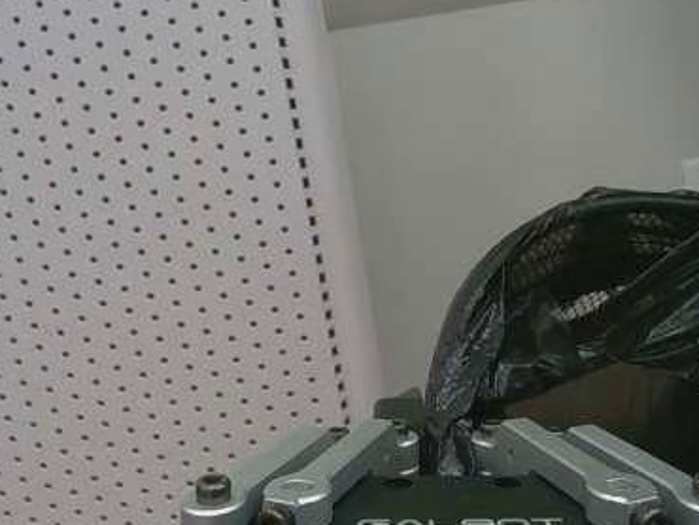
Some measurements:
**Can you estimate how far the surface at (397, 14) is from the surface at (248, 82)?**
Roughly 56.2 cm in a straight line.

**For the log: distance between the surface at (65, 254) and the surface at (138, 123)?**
Straight line: 10.7 cm.

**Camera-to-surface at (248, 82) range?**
Looks like 51.4 cm.

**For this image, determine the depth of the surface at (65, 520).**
Its depth is about 57.2 cm.

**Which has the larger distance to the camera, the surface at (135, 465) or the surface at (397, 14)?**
That's the surface at (397, 14).

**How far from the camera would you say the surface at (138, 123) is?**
Close to 52.1 cm.

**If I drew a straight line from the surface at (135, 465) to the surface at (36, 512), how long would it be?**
Approximately 8.3 cm.

